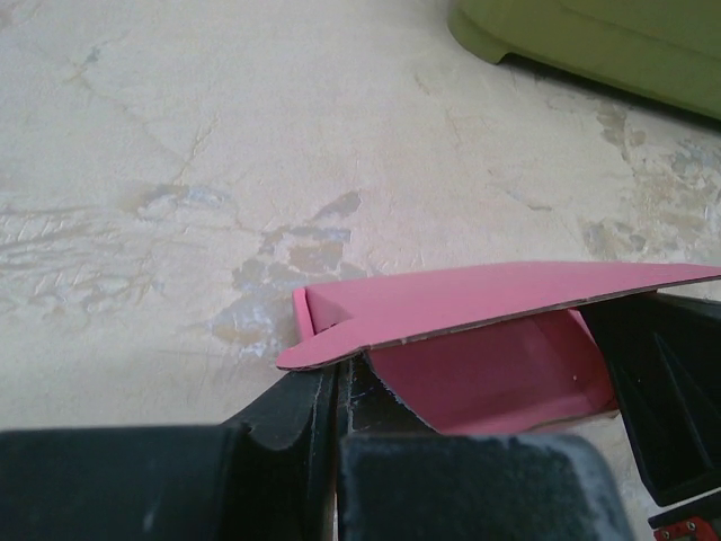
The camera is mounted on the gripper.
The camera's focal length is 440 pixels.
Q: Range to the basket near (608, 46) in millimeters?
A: 330 mm
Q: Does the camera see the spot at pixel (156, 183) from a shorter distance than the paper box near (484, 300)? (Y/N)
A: N
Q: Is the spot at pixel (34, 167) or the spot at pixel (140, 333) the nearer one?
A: the spot at pixel (140, 333)
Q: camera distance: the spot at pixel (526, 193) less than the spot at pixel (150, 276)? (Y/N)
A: N
